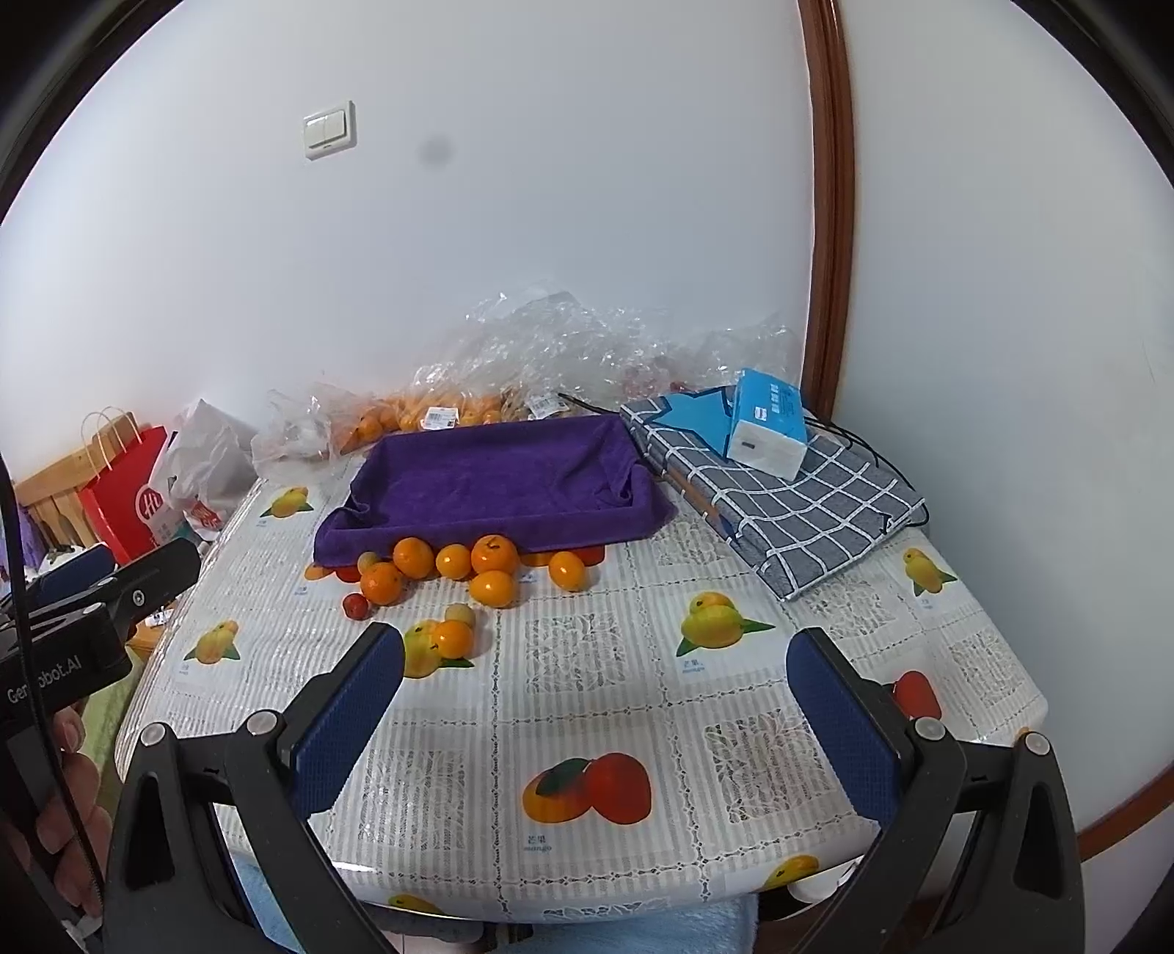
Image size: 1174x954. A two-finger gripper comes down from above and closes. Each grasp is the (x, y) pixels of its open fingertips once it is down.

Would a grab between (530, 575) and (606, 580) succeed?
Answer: Yes

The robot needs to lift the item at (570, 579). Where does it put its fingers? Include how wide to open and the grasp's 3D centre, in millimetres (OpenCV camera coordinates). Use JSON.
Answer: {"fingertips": [[539, 579], [597, 572]], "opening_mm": 51, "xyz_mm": [-25, 70, 399]}

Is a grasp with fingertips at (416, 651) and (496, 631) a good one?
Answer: Yes

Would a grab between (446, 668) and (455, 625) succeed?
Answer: Yes

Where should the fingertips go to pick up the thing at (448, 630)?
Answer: [[411, 662], [501, 629]]

